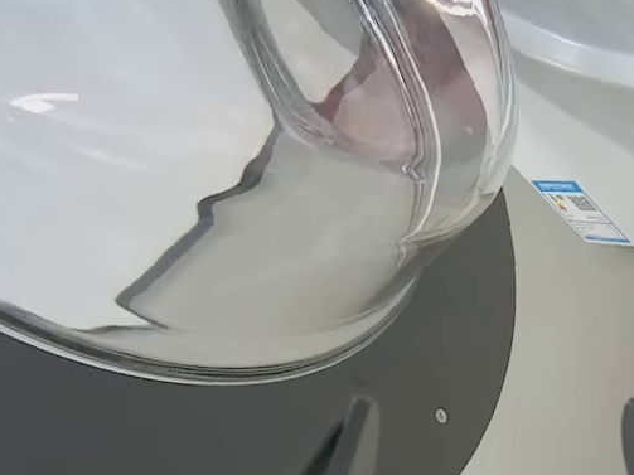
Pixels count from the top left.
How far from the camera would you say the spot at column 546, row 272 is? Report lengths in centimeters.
72.7 cm.
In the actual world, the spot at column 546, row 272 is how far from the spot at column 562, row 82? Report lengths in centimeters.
They're about 32.1 cm apart.
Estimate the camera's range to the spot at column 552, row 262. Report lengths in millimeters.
Maybe 732 mm.
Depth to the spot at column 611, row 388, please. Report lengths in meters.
0.541 m or so.
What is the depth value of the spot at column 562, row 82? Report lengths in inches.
Somewhere near 18.3 in.
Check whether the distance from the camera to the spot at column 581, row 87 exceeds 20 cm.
Yes.
